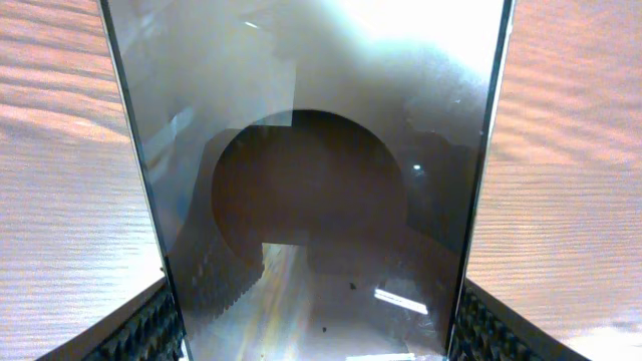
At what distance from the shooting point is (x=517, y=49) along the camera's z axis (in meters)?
0.246

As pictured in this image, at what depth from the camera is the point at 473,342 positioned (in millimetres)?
73

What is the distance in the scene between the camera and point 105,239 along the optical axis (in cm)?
18.5

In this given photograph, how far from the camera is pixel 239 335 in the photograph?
0.277 feet

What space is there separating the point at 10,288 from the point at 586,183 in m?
0.414

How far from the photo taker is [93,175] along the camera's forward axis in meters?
0.180

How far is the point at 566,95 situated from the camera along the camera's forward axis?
26.3 cm

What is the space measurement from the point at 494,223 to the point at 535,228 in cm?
4.3

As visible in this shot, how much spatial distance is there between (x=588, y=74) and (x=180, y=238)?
333mm

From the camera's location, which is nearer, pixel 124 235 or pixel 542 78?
pixel 124 235

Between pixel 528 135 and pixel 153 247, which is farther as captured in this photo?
pixel 528 135

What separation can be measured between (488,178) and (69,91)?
278mm

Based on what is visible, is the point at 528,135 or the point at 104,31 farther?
the point at 528,135

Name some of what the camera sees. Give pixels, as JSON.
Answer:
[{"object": "phone", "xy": [312, 181]}]

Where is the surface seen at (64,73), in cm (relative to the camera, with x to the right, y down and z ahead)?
(-13.8, -5.7, 17.1)

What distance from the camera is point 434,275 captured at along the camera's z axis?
0.268 ft

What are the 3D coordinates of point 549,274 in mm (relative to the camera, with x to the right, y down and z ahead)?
(195, 81, 279)

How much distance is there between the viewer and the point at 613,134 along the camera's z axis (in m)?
0.282
